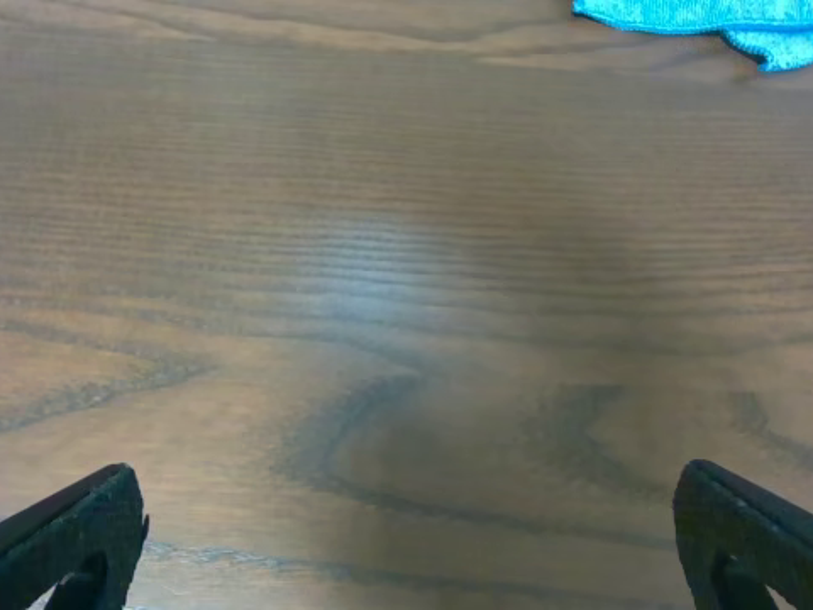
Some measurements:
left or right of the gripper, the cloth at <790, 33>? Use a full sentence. To grasp the cloth at <790, 33>, the jaws have to slide right.
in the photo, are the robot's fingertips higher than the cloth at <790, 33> No.
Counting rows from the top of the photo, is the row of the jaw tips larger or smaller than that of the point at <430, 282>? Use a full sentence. The row number is larger for the jaw tips.
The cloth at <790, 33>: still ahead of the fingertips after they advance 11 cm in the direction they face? Yes.
